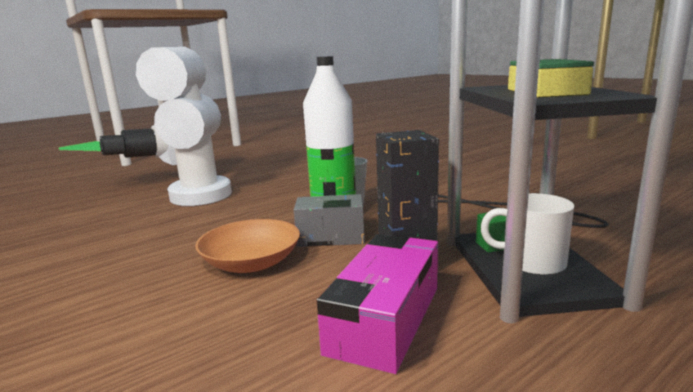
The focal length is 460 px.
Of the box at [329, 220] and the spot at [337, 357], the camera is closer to the spot at [337, 357].
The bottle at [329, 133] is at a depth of 803 millimeters.
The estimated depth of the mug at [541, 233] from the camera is 612 millimeters.
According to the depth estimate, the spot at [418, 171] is 624 millimeters from the camera.
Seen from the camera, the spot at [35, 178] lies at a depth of 1341 millimeters.
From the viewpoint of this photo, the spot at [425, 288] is 567 millimeters away.
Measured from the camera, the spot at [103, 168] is 1417 millimeters away.
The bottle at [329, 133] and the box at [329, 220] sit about 155 millimeters from each other.
